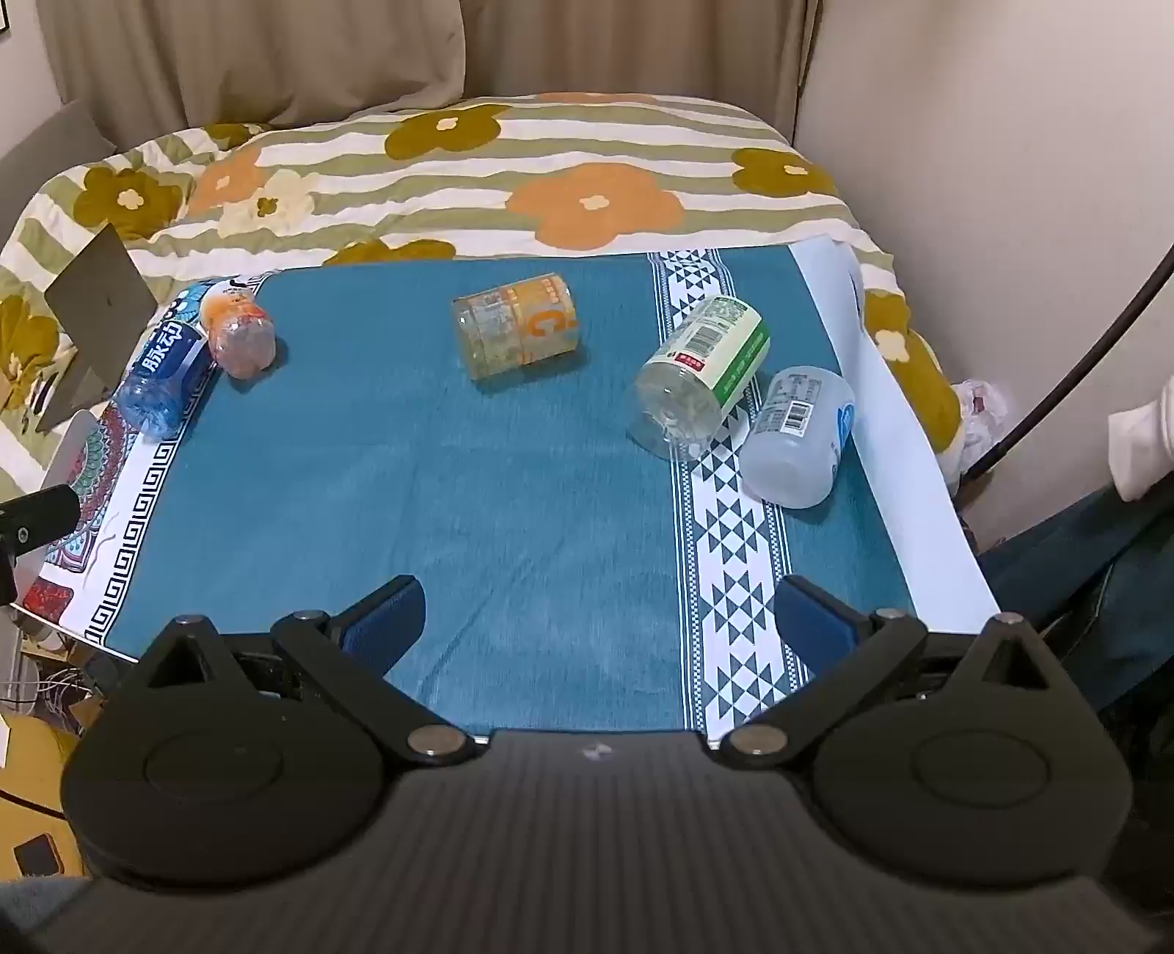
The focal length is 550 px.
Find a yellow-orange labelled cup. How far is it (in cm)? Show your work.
Position in the image: (518, 327)
Opposite edges: (459, 342), (575, 310)
Size in pixels = √((575 - 459)² + (342 - 310)²) = 120 px
Actual size ≈ 8.0 cm
Distance = focal length × actual size / size in pixels = 550 × 8.0 / 120 = 36.7 cm
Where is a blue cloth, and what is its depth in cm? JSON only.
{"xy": [478, 500], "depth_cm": 33.4}
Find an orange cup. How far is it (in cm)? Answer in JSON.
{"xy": [239, 335], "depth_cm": 35.3}
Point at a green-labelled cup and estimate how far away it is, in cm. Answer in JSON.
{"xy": [701, 379], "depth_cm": 31.4}
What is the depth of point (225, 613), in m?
0.281
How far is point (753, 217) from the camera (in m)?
0.811
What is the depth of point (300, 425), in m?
0.364
